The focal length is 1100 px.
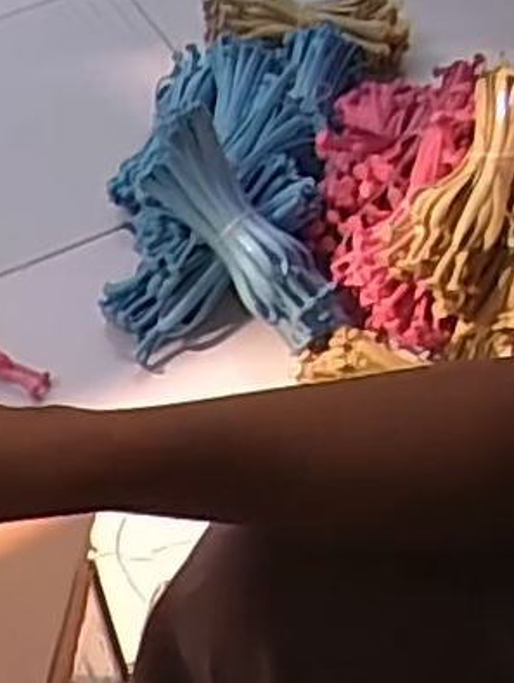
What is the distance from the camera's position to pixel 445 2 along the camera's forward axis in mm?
1347

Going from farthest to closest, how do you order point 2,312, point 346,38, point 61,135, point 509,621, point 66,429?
point 61,135 → point 346,38 → point 2,312 → point 509,621 → point 66,429

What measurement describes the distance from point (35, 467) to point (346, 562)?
0.109 m

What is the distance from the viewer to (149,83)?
1.160 meters

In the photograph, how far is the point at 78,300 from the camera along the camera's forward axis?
97.3cm

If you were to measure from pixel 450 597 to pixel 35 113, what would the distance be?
2.989 feet

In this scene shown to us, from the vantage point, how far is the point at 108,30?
3.913 feet

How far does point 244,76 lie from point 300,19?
144mm

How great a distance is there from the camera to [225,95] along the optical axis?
100.8 cm

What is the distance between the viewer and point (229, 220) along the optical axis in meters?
0.890

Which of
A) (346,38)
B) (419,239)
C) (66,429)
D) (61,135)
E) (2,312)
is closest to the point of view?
(66,429)

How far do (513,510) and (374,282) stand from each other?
495 millimetres

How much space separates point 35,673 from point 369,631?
22.3cm

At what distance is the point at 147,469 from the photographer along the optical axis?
352 mm

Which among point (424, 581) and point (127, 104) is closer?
point (424, 581)

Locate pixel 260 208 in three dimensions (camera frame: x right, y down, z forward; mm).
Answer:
(2, -111, 920)

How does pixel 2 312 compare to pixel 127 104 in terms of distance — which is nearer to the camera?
pixel 2 312

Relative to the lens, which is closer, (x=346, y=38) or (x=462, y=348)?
(x=462, y=348)

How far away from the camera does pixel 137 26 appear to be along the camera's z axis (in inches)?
47.25

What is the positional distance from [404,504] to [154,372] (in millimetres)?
567

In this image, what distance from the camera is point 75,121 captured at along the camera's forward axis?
46.78 inches

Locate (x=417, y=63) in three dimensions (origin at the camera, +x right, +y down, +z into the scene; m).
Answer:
(0.157, -0.274, 1.091)

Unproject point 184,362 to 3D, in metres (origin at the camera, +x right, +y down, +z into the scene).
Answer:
(-0.062, 0.017, 0.931)
